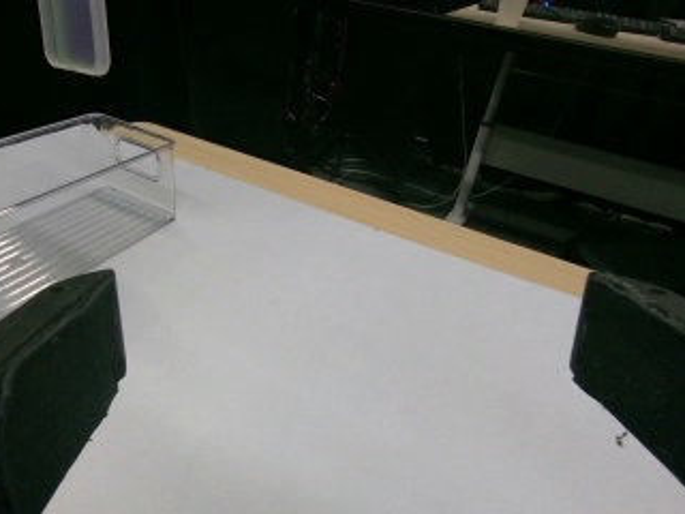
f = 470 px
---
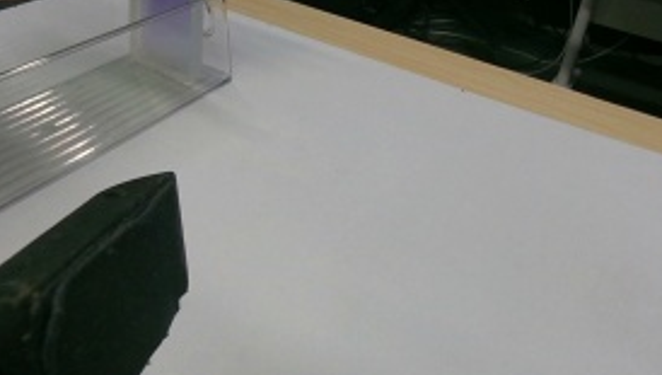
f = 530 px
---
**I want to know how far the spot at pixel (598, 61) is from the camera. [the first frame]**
93.6 centimetres

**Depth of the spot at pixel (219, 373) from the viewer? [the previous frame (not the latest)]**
27.6 centimetres

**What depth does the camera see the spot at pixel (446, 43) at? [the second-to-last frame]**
162.3 centimetres

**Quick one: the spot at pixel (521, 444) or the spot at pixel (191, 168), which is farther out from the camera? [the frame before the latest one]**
the spot at pixel (191, 168)

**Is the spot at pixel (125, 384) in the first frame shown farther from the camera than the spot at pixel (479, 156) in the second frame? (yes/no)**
no

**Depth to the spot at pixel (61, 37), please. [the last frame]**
45.8 centimetres

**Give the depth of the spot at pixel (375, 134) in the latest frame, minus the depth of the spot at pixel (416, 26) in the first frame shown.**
-65.5 centimetres

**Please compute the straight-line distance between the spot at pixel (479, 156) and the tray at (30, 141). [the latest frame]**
29.0 centimetres

